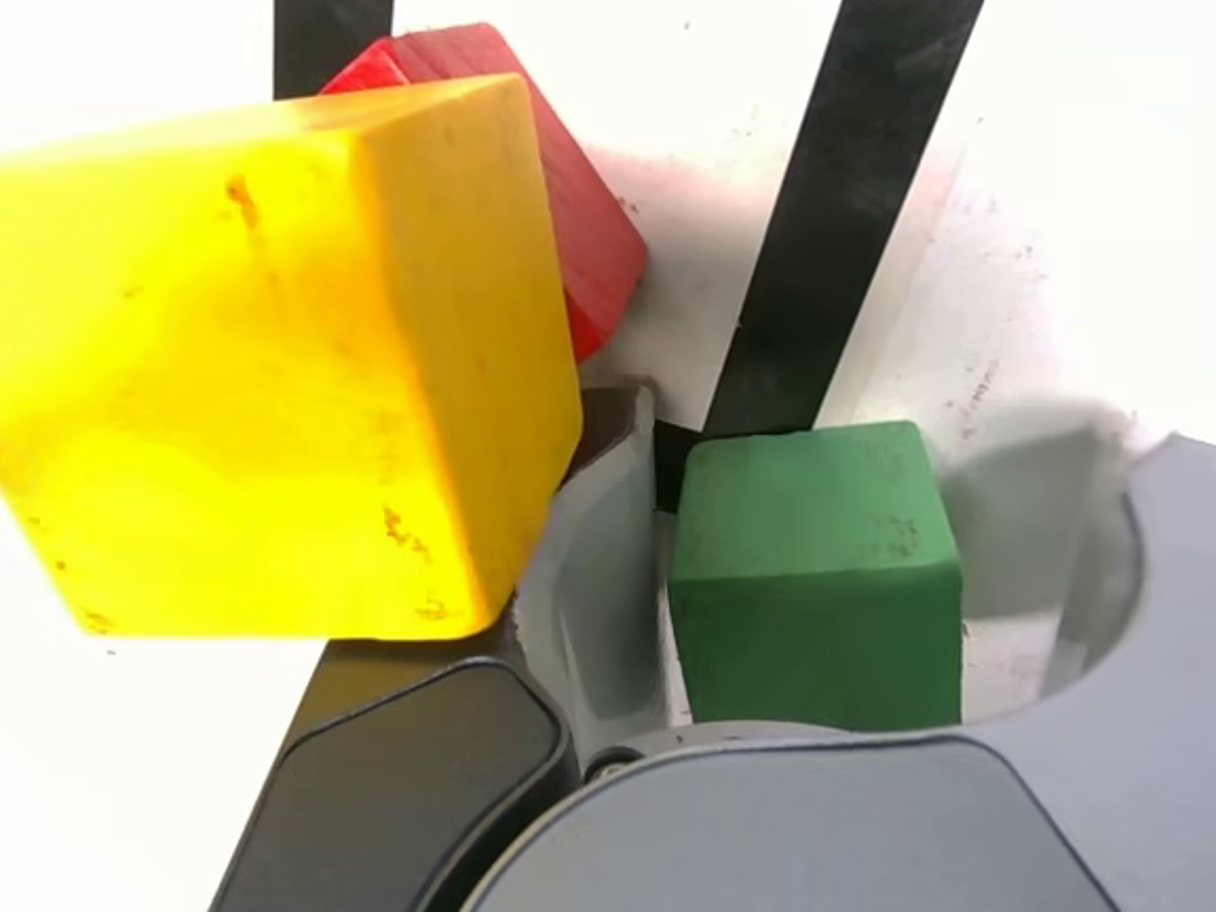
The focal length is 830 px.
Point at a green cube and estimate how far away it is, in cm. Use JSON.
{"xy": [818, 575], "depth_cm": 11.0}
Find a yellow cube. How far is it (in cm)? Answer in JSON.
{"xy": [271, 359], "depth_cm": 5.7}
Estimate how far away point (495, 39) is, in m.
0.114
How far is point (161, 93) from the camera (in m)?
0.128
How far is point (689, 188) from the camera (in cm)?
12.6
